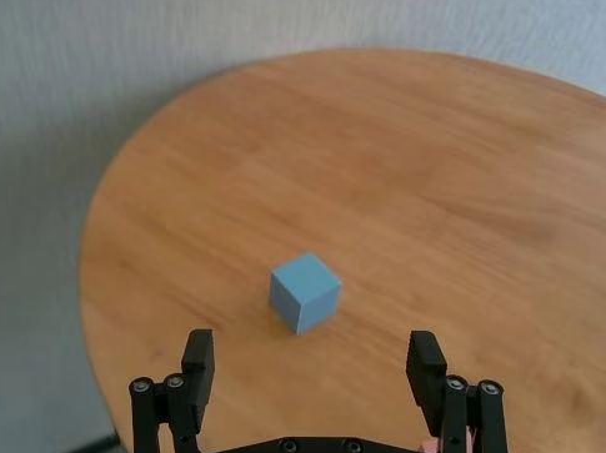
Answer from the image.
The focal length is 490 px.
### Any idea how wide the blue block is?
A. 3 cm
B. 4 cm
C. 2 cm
B.

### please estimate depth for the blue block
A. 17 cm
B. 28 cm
B.

